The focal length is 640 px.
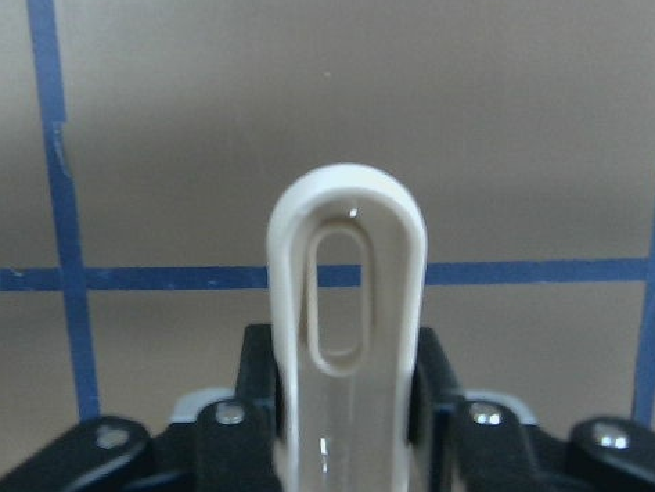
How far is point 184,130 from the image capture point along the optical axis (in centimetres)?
24.5

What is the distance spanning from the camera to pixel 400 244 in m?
0.140

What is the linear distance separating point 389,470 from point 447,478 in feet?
0.142

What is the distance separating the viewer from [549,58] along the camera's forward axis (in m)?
0.242

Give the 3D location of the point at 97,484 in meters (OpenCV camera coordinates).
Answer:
(-0.034, 0.035, 0.093)

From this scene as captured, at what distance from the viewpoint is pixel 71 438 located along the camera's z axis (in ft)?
0.327

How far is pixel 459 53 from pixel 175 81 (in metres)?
0.108

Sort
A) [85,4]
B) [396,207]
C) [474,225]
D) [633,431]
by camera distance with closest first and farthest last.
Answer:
[633,431] < [396,207] < [85,4] < [474,225]

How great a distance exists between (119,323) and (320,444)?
135 mm

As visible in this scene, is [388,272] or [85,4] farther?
[85,4]

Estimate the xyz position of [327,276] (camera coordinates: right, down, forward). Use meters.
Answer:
(0.000, 0.012, 0.258)

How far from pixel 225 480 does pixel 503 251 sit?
19.4 cm

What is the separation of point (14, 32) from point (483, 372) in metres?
0.231

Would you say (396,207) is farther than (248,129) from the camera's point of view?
No

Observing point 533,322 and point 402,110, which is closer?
point 402,110

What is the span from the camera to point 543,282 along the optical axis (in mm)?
266

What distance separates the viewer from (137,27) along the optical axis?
234mm

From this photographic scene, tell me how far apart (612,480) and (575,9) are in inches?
7.42

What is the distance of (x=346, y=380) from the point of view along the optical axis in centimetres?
15.5

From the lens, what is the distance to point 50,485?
0.089m

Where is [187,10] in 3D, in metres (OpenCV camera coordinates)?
(-0.052, -0.088, 0.233)

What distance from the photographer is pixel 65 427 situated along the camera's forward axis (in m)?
0.277

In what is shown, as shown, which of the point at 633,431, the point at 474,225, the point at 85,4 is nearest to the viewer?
the point at 633,431
